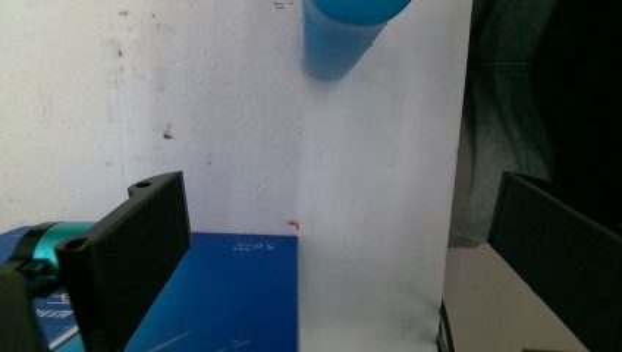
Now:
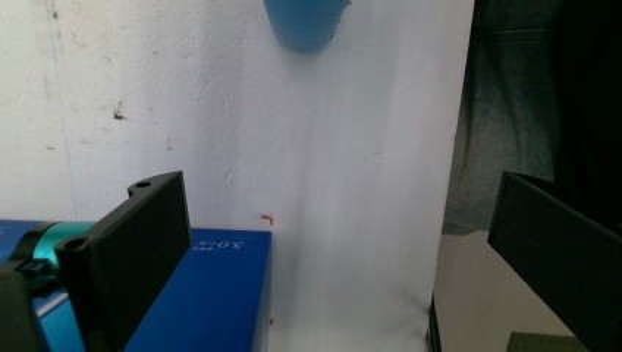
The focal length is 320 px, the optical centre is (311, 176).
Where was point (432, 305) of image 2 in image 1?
[442, 305]
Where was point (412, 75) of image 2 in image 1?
[419, 98]
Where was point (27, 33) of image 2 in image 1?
[97, 68]
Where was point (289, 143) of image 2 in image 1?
[313, 157]
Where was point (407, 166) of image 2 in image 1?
[416, 176]
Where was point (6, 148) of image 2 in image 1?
[71, 165]
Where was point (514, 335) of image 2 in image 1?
[525, 350]
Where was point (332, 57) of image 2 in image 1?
[350, 84]
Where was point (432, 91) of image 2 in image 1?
[435, 111]
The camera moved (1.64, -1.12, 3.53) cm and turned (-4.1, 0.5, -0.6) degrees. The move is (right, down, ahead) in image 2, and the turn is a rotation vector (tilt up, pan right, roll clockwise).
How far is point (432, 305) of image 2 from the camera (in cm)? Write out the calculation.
In image 1: (442, 305)
Lens distortion: small
Corrected for the turn = (442, 305) rotated by (4.1, -0.5, 0.6) degrees = (434, 280)
Parallax in y = 280 - 305 = -25 px
Pixels from centre = 280 - 176 = 104 px
Depth = (focal length * move down - pixels from centre * move ahead) / parallax = (320 * (-1.12) - 104 * 3.53) / (-25) = (-358.4 - 367.12) / (-25) = -725.52 / (-25) = 29.0 cm
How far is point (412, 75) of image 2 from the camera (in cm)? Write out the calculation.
In image 1: (419, 98)
Lens distortion: small
Corrected for the turn = (419, 98) rotated by (4.1, -0.5, 0.6) degrees = (419, 75)
Parallax in x = 419 - 412 = 7 px, too small to triangulate
Depth by eye ≈ 23.6 cm
